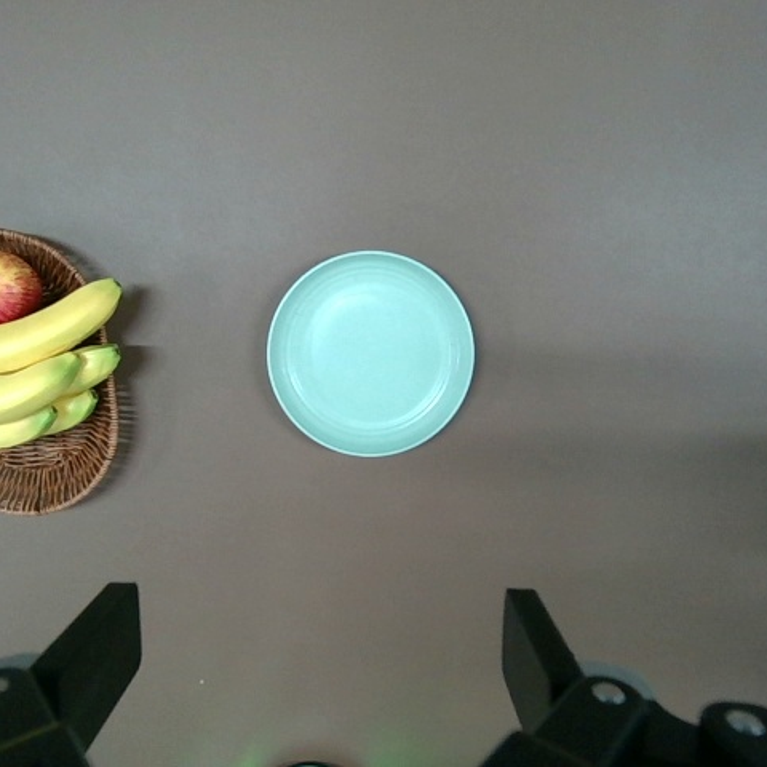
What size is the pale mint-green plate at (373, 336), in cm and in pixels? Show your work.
Real span ≈ 19.8 cm
Edges: (267, 353), (473, 353)
Span in pixels = 473 - 267 = 206 px
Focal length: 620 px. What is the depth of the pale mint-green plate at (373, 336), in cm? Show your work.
Depth = focal length · real span / span in pixels = 620 · 19.8 / 206 = 59.6 cm
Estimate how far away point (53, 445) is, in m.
0.626
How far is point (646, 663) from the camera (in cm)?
67.6
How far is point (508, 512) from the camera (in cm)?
64.5
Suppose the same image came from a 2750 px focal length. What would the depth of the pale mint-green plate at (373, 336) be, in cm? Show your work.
Depth = focal length · real span / span in pixels = 2750 · 19.8 / 206 = 264.3 cm
